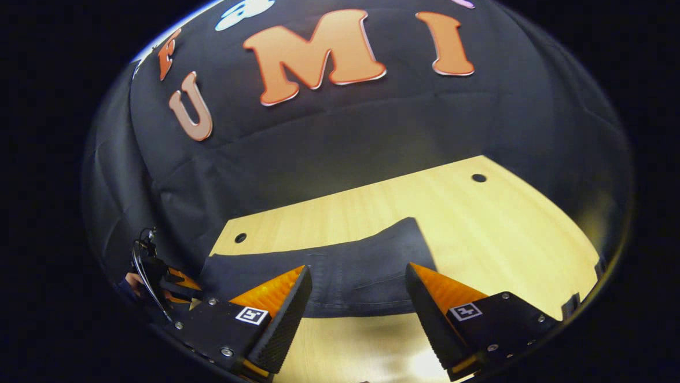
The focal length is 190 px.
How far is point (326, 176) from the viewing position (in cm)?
64.0

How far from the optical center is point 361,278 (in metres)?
0.326

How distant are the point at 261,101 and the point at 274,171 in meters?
0.276

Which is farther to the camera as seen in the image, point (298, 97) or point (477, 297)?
point (298, 97)

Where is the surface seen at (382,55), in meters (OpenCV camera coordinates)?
(0.107, -0.426, 0.371)

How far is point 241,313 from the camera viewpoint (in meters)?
0.066

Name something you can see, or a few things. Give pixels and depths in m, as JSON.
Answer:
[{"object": "table", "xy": [501, 226], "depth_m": 0.327}, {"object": "jeans", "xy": [351, 273], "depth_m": 0.344}]

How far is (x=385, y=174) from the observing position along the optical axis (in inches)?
25.18

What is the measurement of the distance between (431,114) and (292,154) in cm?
47.1

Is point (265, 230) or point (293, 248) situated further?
point (265, 230)

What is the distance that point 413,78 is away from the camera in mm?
414

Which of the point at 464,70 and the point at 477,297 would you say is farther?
the point at 464,70

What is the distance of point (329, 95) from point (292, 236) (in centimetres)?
47.8

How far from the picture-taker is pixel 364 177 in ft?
2.117

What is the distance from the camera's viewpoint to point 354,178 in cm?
64.6

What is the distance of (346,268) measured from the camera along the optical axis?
361 mm

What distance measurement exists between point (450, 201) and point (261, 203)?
2.267ft

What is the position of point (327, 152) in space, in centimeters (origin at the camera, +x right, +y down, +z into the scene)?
(-4.0, -14.0, 58.1)
